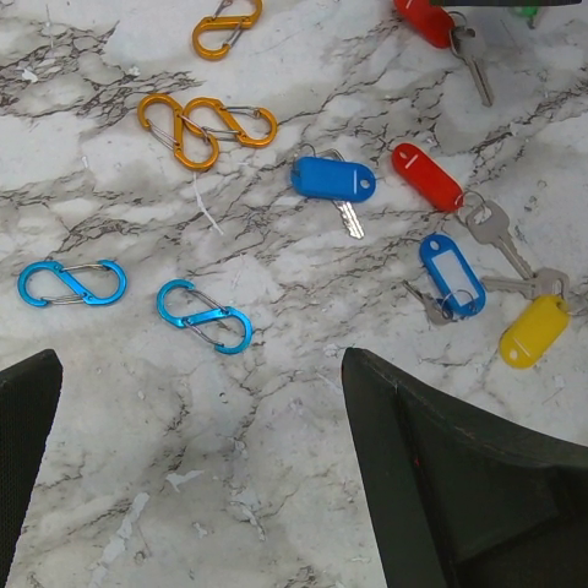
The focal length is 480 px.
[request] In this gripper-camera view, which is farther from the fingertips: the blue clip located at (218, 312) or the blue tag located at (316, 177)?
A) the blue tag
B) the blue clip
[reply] A
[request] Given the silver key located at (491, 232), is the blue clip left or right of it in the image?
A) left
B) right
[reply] A
